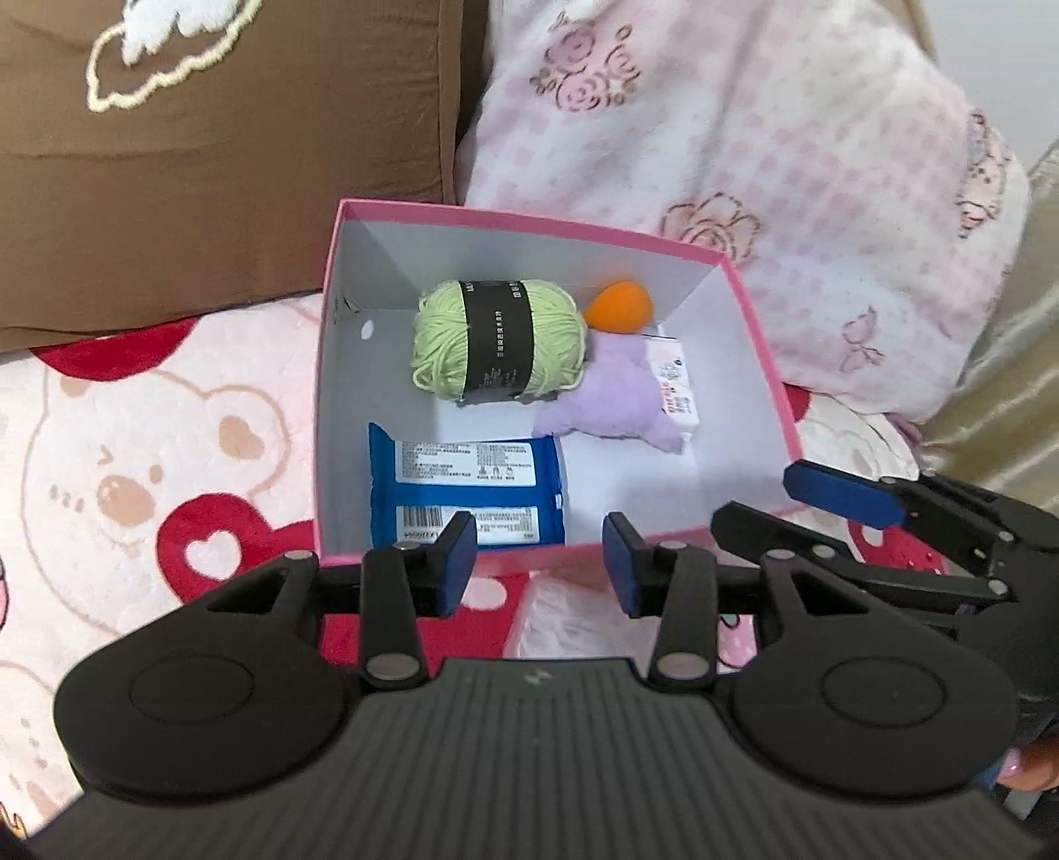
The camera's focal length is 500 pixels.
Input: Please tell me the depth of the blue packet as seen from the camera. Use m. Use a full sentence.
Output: The z-distance from the camera to the blue packet is 0.311m.
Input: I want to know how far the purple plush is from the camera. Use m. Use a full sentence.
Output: The purple plush sits 0.344m from the camera.
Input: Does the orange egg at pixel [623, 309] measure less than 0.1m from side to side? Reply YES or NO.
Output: YES
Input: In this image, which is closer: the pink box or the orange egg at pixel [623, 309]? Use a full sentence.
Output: Weighing the pink box against the orange egg at pixel [623, 309] for camera distance, the nearer is the pink box.
